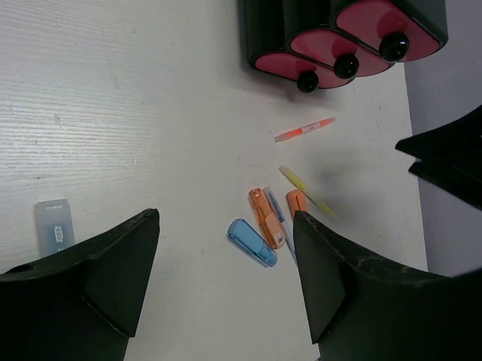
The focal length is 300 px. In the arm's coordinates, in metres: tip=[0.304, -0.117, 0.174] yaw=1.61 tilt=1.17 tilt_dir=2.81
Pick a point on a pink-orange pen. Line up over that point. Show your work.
Pink-orange pen: pixel (290, 134)
Spot straight below the gripper: (116, 221)
Offset right in the picture ≈ 0.237 m
Offset up in the picture ≈ 0.129 m
Picture right, in the arm's axes = (cos(yaw), sin(yaw)) = (cos(1.61), sin(1.61)) = (-0.039, 0.999)
Picture up, in the arm's axes = (-sin(yaw), cos(yaw)) = (-0.999, -0.039)
Move = offset right × picture right + offset up × picture up = 0.237 × (-0.039, 0.999) + 0.129 × (-0.999, -0.039) = (-0.138, 0.232) m
Target = tip + move = (0.304, -0.117) + (-0.138, 0.232) = (0.166, 0.115) m
Distance to move = √((-0.138)² + 0.232²) = 0.270 m
Lined up to begin with (within 0.02 m)? 0.270 ≥ 0.02, so no
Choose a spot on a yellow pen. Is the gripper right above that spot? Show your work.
Yellow pen: pixel (287, 172)
Spot straight below the gripper: (116, 221)
Offset right in the picture ≈ 0.232 m
Offset up in the picture ≈ 0.072 m
Picture right, in the arm's axes = (cos(yaw), sin(yaw)) = (cos(1.61), sin(1.61)) = (-0.039, 0.999)
Picture up, in the arm's axes = (-sin(yaw), cos(yaw)) = (-0.999, -0.039)
Move = offset right × picture right + offset up × picture up = 0.232 × (-0.039, 0.999) + 0.072 × (-0.999, -0.039) = (-0.081, 0.229) m
Target = tip + move = (0.304, -0.117) + (-0.081, 0.229) = (0.223, 0.112) m
Distance to move = √((-0.081)² + 0.229²) = 0.243 m
Lined up (within 0.02 m)? 0.243 ≥ 0.02, so no
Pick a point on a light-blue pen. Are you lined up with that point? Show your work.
Light-blue pen: pixel (266, 191)
Spot straight below the gripper: (116, 221)
Offset right in the picture ≈ 0.191 m
Offset up in the picture ≈ 0.043 m
Picture right, in the arm's axes = (cos(yaw), sin(yaw)) = (cos(1.61), sin(1.61)) = (-0.039, 0.999)
Picture up, in the arm's axes = (-sin(yaw), cos(yaw)) = (-0.999, -0.039)
Move = offset right × picture right + offset up × picture up = 0.191 × (-0.039, 0.999) + 0.043 × (-0.999, -0.039) = (-0.050, 0.189) m
Target = tip + move = (0.304, -0.117) + (-0.050, 0.189) = (0.254, 0.072) m
Distance to move = √((-0.050)² + 0.189²) = 0.196 m
Lined up (within 0.02 m)? 0.196 ≥ 0.02, so no
